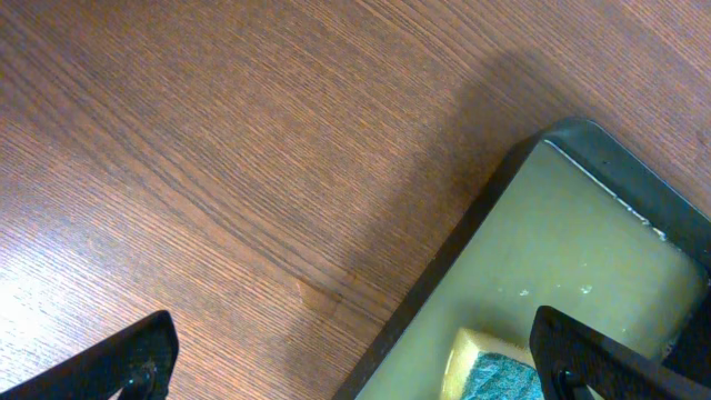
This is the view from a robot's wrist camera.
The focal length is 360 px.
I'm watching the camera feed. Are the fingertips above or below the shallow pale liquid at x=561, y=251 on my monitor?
The fingertips appear below the shallow pale liquid at x=561, y=251 in the picture.
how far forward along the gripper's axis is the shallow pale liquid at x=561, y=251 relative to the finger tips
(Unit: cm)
13.2 centimeters ahead.
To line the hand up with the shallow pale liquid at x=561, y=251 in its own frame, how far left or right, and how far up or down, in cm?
The in-plane displacement from the gripper axis to the shallow pale liquid at x=561, y=251 amounts to 13.8 centimeters to the right and 6.5 centimeters down.
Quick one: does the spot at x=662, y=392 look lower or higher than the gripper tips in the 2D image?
The spot at x=662, y=392 is lower in the 2D image.
